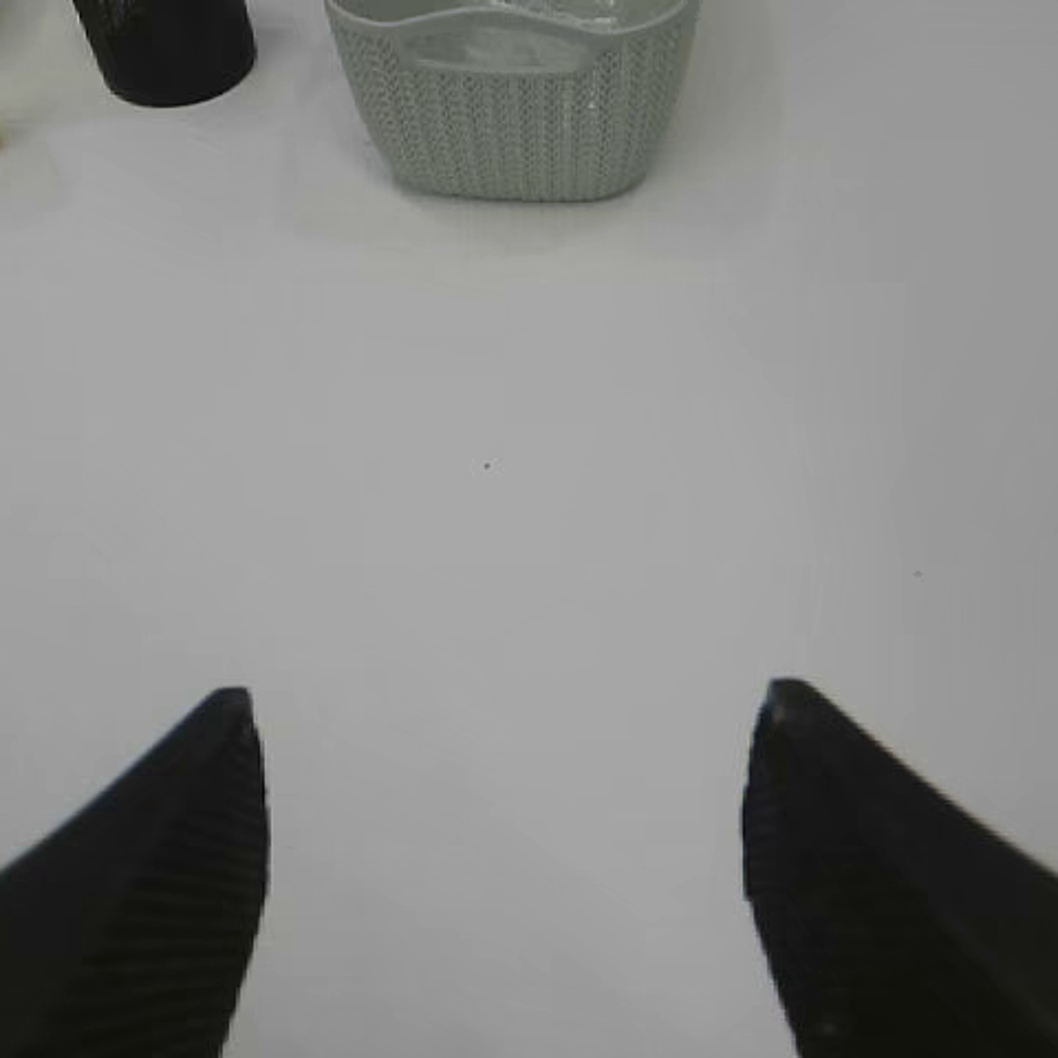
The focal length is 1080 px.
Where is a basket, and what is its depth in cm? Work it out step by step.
Position in the image: (516, 100)
Edges: (355, 101), (675, 101)
Apparent size = 675 - 355 = 320 px
Actual size ≈ 13.3 cm
Depth = focal length × actual size / apparent size = 1080 × 13.3 / 320 = 44.9 cm
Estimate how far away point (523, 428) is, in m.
0.413
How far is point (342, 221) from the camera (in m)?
0.485
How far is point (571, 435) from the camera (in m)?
0.410
